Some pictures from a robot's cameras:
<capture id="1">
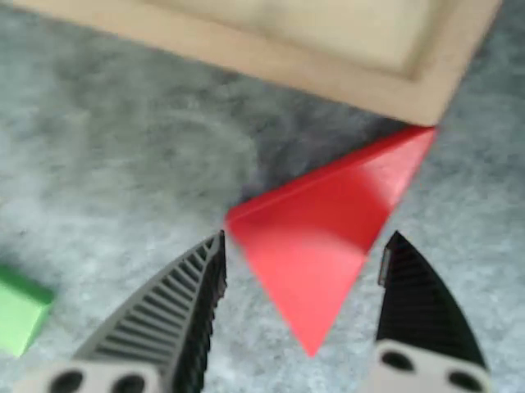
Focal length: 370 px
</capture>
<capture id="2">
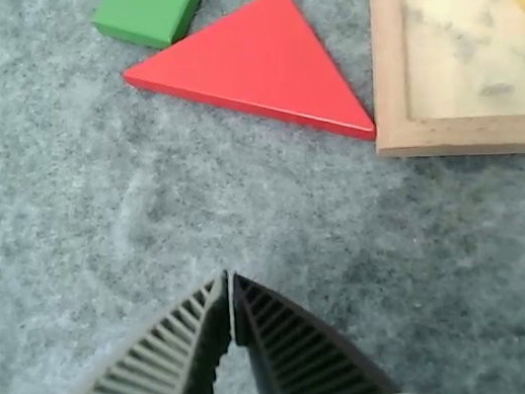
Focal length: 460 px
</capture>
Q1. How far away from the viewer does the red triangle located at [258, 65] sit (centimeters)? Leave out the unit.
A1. 16.2

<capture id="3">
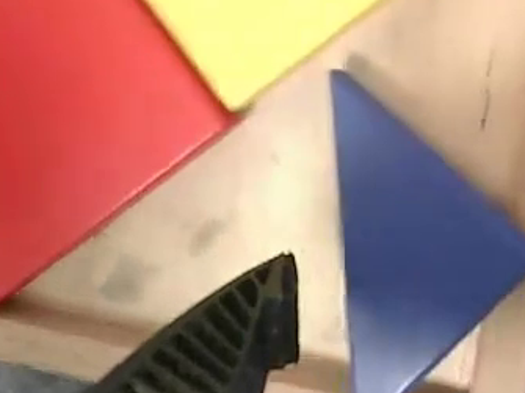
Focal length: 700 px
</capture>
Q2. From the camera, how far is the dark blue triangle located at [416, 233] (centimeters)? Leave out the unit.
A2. 12.1

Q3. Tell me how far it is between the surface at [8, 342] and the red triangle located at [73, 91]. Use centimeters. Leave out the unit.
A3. 5.5

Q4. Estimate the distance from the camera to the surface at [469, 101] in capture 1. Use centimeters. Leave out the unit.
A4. 10.7

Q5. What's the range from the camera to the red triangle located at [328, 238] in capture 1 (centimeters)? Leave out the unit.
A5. 12.0

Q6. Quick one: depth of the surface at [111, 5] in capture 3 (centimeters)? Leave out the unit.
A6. 13.2

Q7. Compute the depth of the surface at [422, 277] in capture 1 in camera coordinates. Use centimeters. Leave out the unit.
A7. 10.0

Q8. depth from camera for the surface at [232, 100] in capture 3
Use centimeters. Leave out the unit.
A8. 12.9

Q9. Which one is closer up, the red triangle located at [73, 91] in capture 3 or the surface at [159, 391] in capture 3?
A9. surface at [159, 391] in capture 3

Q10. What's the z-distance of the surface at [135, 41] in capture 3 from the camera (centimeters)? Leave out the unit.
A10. 13.2

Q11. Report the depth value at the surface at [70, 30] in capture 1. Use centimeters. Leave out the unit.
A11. 10.6

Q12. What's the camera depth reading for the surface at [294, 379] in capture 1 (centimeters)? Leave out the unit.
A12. 16.1

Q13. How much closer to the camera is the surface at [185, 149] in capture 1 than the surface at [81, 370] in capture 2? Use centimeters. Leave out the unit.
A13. 3.0

